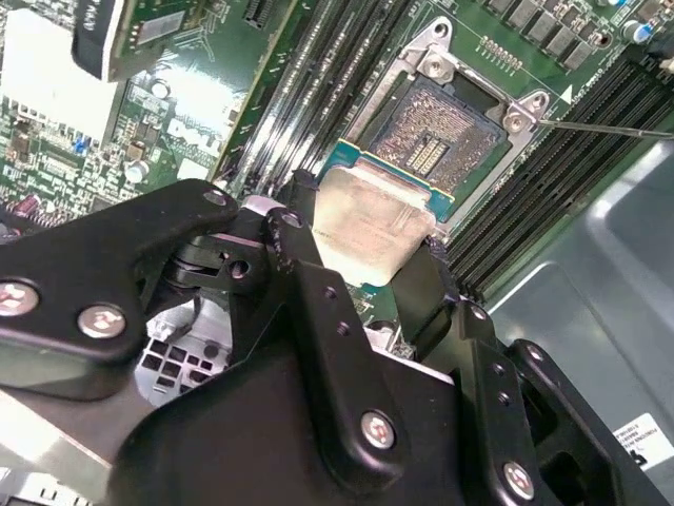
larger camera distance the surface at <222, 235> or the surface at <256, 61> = the surface at <256, 61>
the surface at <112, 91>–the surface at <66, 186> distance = 7 centimetres
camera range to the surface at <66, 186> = 22 centimetres
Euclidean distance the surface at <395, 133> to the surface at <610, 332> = 13 centimetres
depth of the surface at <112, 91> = 18 centimetres
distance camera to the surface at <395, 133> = 19 centimetres
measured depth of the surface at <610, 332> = 18 centimetres
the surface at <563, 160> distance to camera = 20 centimetres
